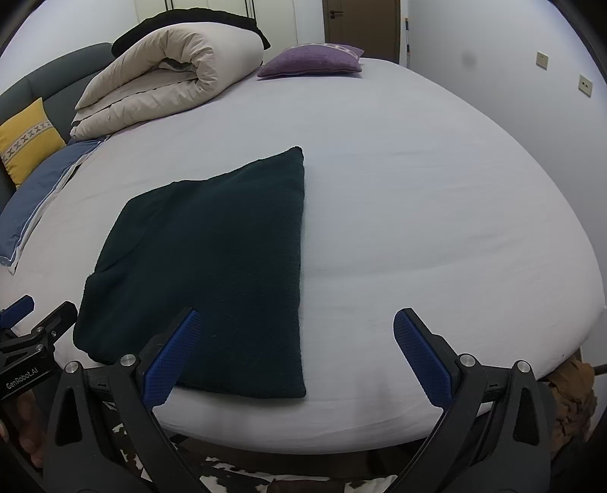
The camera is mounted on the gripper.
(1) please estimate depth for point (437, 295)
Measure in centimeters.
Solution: Looks like 17.1 cm.
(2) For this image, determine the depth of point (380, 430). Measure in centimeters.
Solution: Point (380, 430) sits about 11.3 cm away.
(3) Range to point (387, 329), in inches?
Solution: About 6.2 in from the camera.
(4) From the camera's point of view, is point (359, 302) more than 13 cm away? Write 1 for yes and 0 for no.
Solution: 1
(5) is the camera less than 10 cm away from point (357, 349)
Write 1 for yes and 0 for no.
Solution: 0
